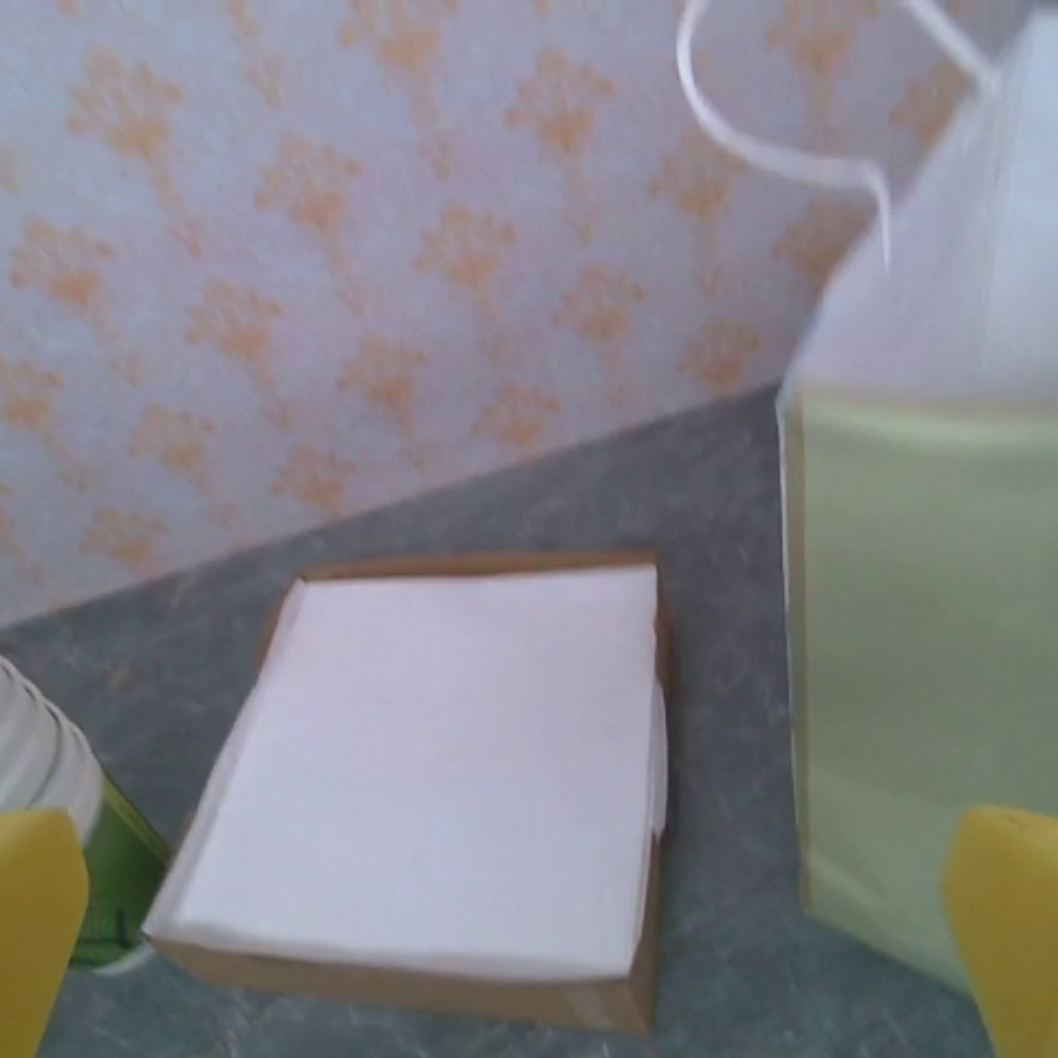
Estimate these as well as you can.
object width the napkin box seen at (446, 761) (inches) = 8.5
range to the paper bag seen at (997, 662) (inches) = 7.7
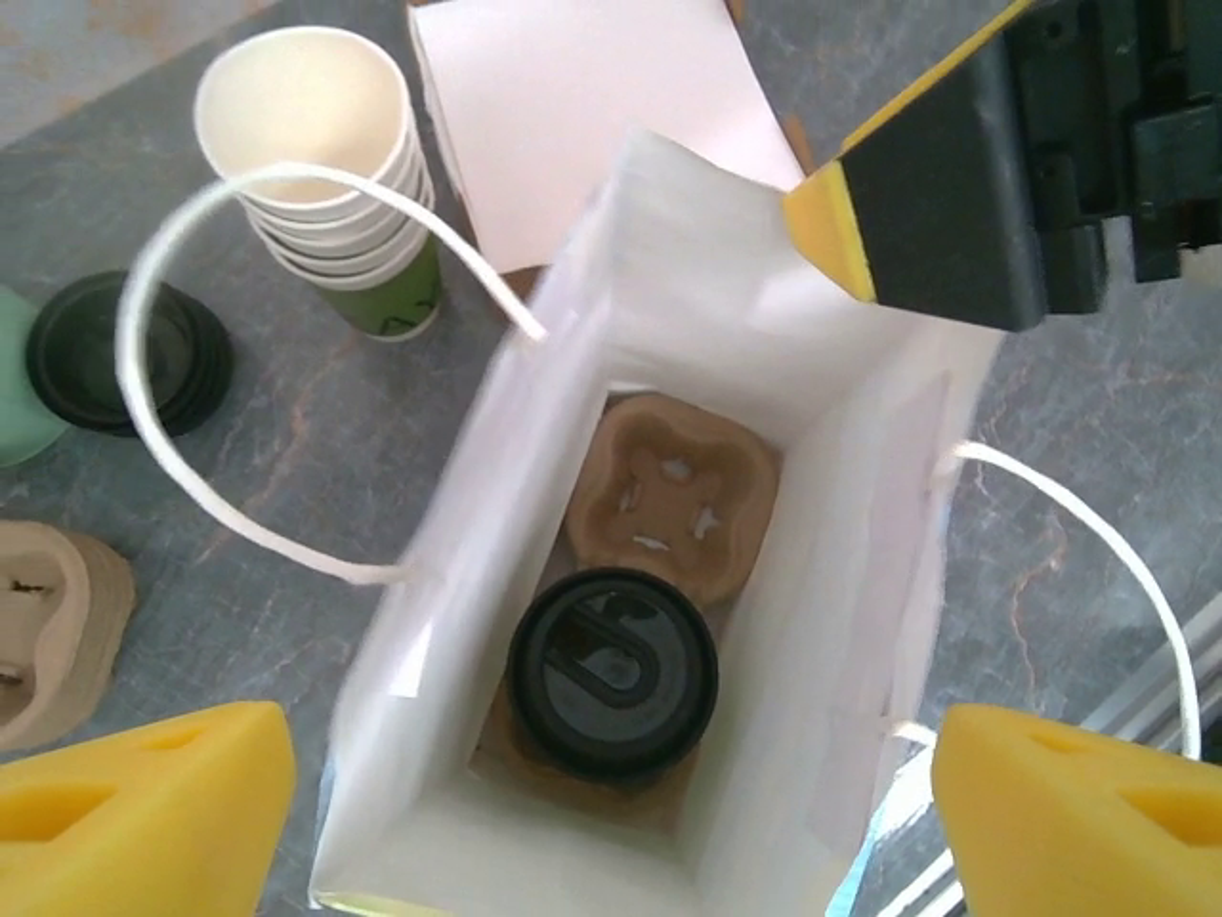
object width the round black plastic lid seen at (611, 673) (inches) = 3.3
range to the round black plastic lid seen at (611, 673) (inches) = 12.1
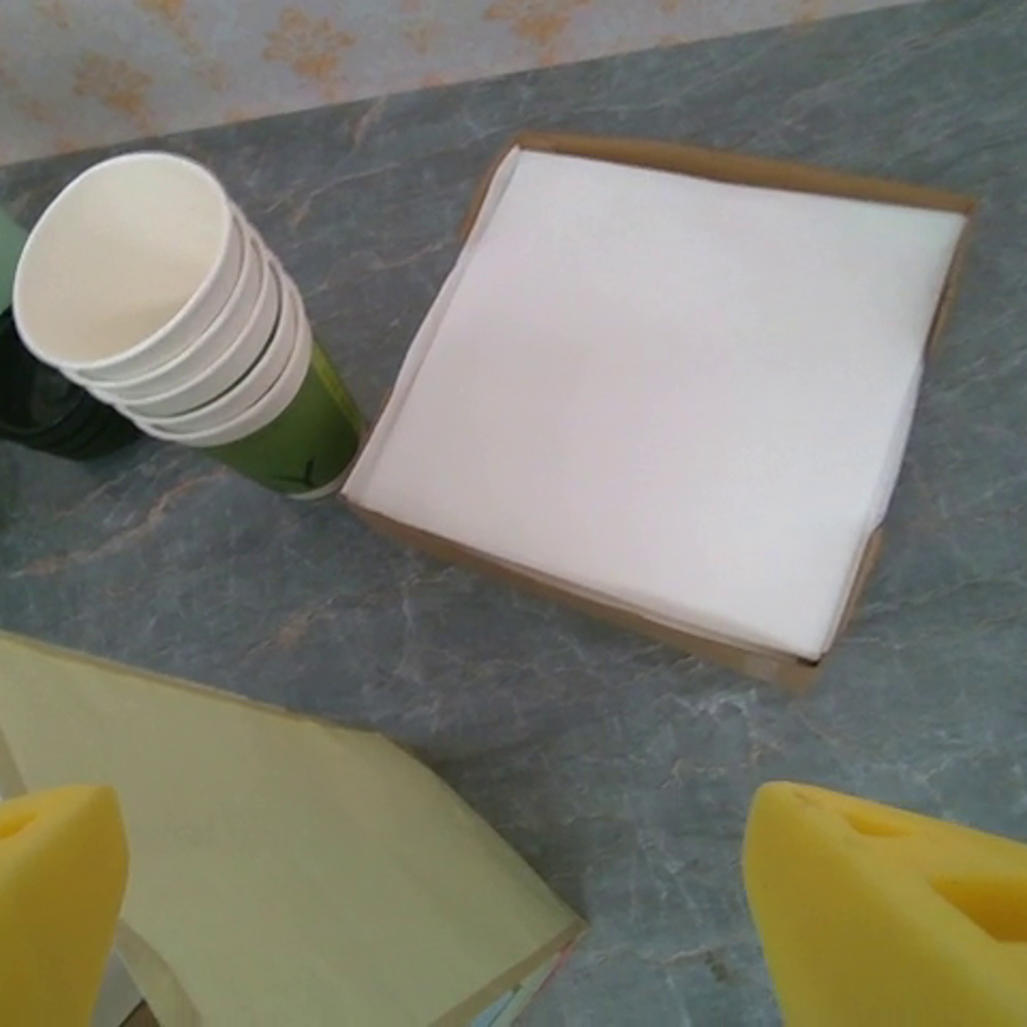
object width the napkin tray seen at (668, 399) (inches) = 8.4
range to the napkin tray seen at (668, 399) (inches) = 14.0
